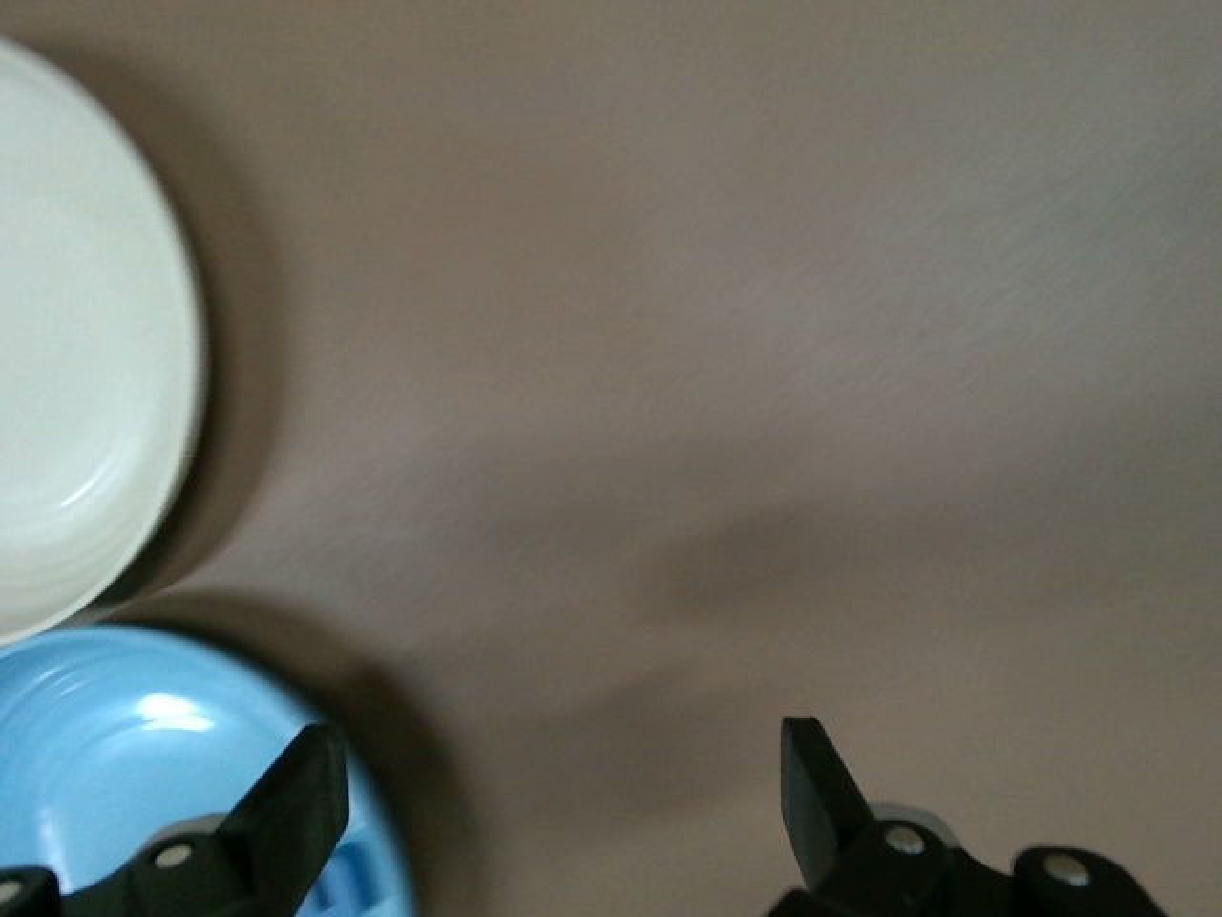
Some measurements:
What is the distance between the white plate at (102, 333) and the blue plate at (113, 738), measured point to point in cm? 14.1 centimeters.
